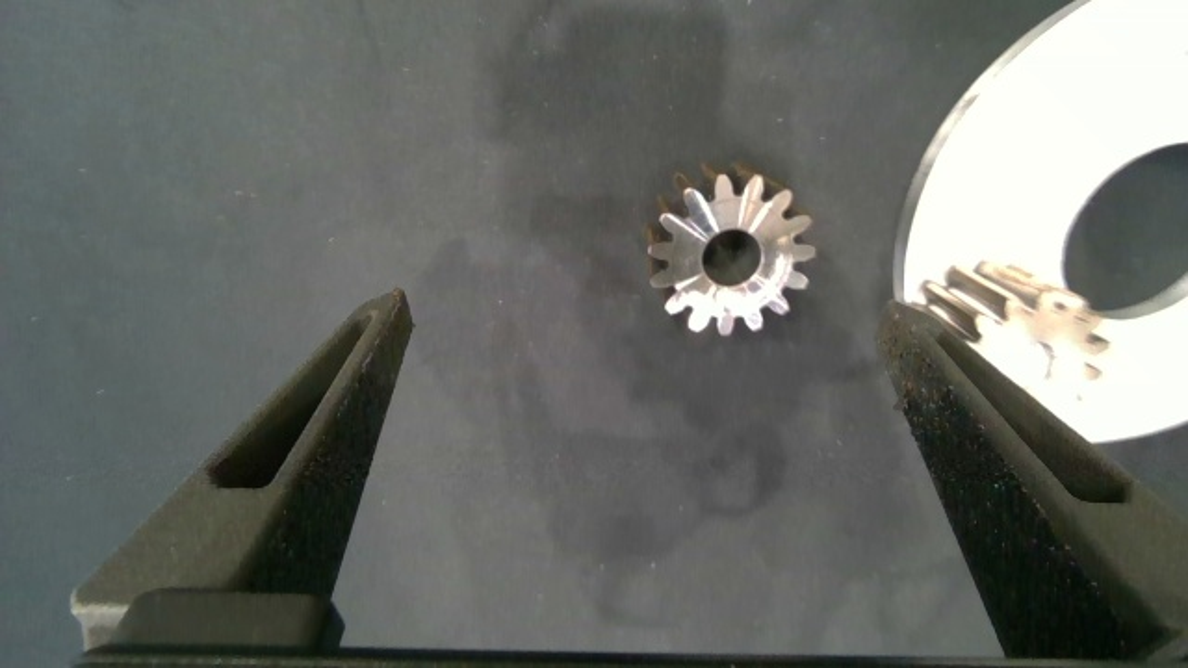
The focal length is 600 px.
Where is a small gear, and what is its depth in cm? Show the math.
Pixel: (732, 255)
Opposite edges: (708, 323), (758, 176)
Size in the image = √((758 - 708)² + (323 - 176)²) = 155 px
Real size ≈ 3.9 cm
Distance = focal length × real size / size in the image = 600 × 3.9 / 155 = 15.1 cm
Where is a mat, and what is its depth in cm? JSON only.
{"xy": [277, 149], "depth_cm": 16.4}
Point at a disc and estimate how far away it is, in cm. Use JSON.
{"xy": [966, 205], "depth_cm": 16.4}
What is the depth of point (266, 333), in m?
0.185
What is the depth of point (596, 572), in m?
0.226
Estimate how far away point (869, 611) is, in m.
0.234
